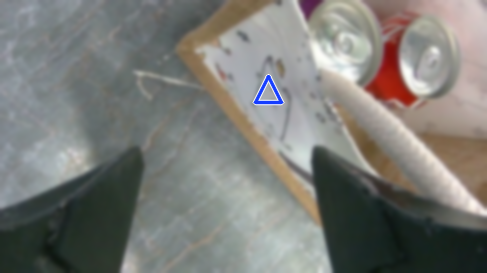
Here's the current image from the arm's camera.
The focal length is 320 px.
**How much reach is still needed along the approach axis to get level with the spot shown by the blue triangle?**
1.6 in

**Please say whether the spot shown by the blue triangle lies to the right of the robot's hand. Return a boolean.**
true

